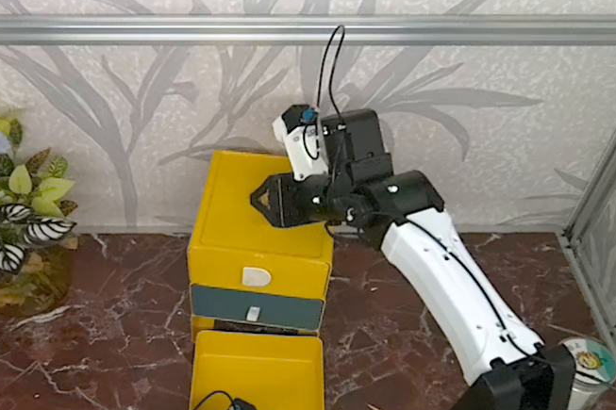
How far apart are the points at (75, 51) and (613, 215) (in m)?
0.922
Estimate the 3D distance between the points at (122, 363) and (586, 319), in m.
0.743
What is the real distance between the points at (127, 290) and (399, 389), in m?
0.460
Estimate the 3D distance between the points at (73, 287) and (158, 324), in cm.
16.6
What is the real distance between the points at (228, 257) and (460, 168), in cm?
51.8
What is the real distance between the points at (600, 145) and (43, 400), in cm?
97.9
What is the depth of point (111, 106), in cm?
108.0
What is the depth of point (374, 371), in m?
1.049
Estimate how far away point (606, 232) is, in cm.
120.1
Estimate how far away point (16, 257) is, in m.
0.937
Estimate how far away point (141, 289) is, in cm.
115.5
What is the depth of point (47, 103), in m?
1.074
